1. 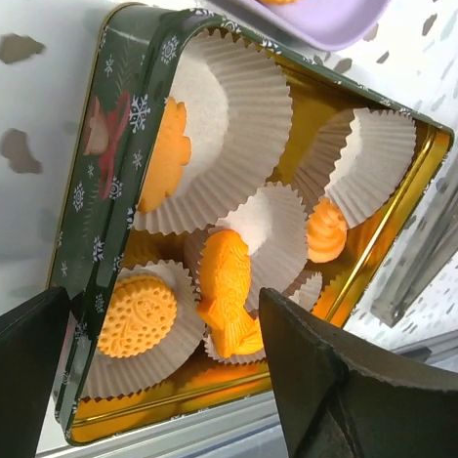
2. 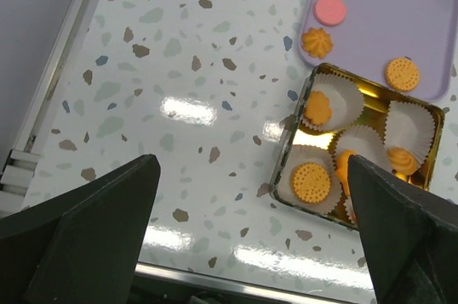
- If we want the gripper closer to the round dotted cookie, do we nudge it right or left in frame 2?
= right
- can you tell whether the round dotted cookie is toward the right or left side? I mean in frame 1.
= left
